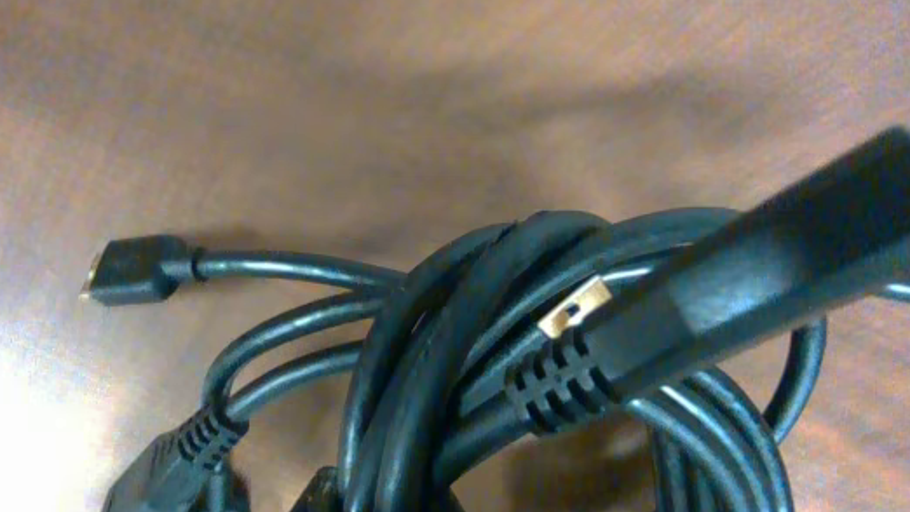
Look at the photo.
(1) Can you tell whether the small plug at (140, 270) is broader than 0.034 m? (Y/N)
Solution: N.
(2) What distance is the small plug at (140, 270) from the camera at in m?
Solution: Roughly 0.136 m.
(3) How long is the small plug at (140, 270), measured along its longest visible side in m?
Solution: About 0.026 m.
